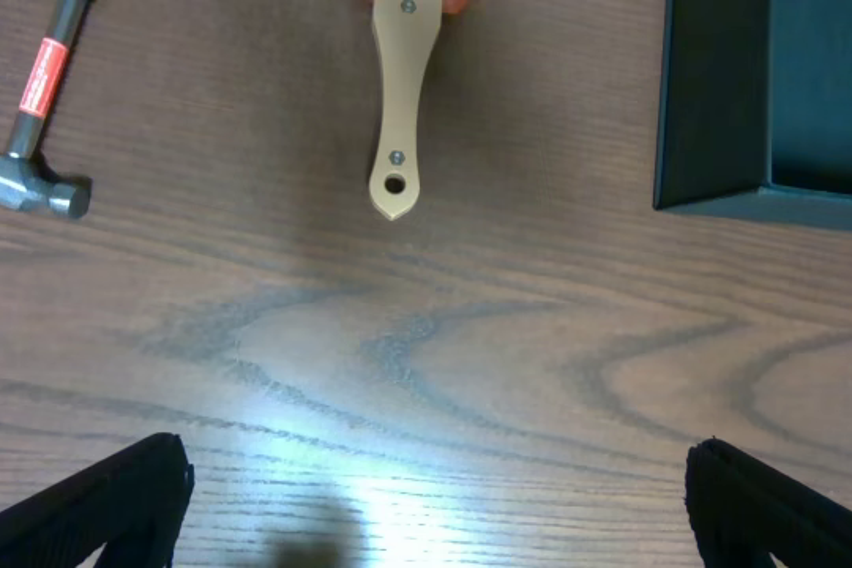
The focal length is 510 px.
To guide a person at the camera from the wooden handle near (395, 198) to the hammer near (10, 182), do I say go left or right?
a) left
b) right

a

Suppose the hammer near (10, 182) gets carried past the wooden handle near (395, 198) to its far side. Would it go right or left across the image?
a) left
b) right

b

